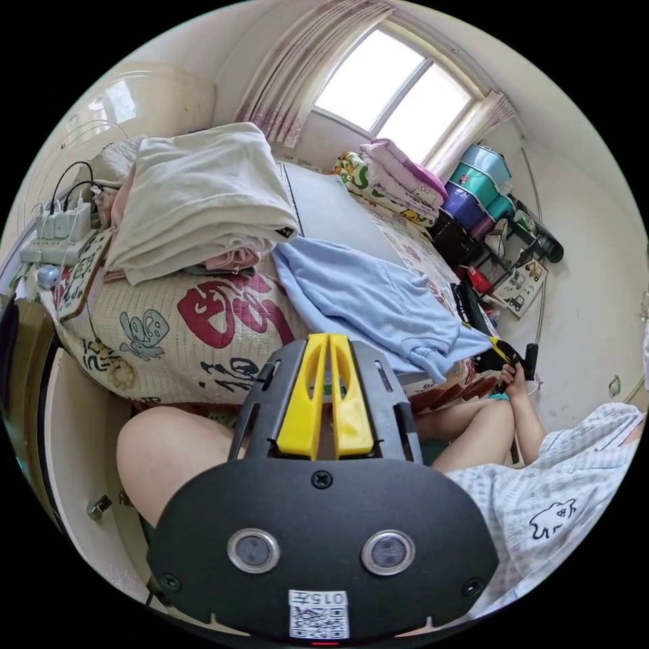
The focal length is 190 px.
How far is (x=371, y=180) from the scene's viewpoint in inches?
44.38

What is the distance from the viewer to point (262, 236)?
242 millimetres

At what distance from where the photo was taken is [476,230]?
1622 mm

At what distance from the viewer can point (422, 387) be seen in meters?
0.47

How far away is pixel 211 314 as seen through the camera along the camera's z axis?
0.848ft

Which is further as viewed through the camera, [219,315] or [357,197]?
[357,197]

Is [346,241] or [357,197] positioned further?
[357,197]

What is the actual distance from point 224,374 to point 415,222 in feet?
6.22

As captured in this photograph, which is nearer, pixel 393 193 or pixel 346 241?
pixel 346 241

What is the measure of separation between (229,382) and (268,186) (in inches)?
13.13

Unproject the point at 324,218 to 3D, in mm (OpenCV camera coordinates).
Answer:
(-4, -422, 644)

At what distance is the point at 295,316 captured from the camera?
334 millimetres

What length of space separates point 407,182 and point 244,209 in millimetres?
1606

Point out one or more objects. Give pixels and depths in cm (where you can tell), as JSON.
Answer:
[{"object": "blue hoodie", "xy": [368, 297]}, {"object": "bed", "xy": [203, 331], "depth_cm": 24.4}, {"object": "window", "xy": [392, 88]}]

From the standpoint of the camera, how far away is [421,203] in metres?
1.30

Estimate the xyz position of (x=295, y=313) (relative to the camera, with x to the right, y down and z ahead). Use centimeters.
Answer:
(-5.4, -3.1, 33.9)

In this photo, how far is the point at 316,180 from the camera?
40.34 inches

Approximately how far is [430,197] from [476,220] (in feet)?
2.83
